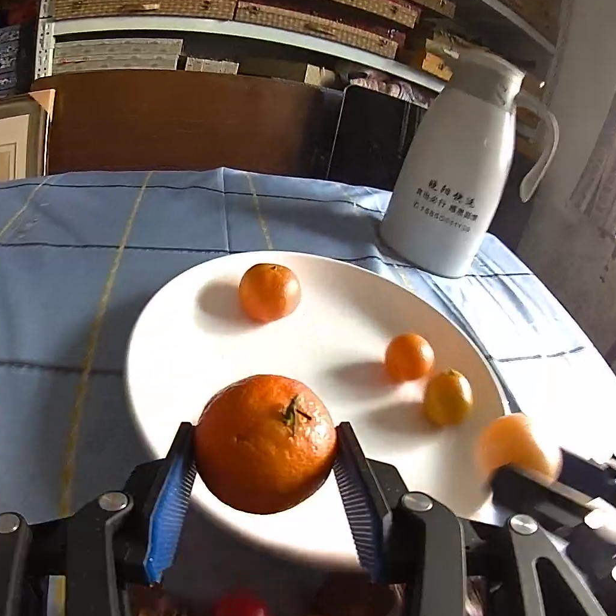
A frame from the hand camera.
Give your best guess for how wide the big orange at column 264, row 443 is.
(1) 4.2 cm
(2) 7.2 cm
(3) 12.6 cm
(1)
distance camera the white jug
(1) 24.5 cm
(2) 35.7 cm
(2)
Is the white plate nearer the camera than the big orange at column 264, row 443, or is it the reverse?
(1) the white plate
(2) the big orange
(2)
